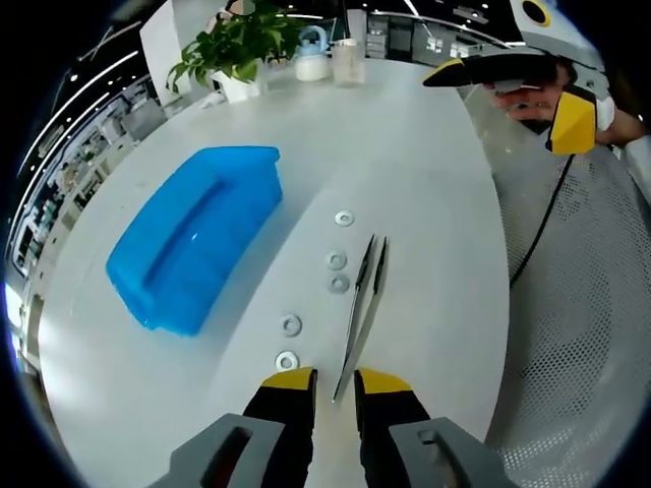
Question: Please estimate how far the spot at (389, 220) lies from the spot at (373, 194). I need it in m.
Answer: Approximately 0.035 m.

Question: I want to know how far the spot at (389, 220) is from the camera. I need it in m.
Answer: Approximately 0.184 m.

Question: Between the spot at (373, 194) and the spot at (489, 294), which is nearer the lens?
Answer: The spot at (489, 294).

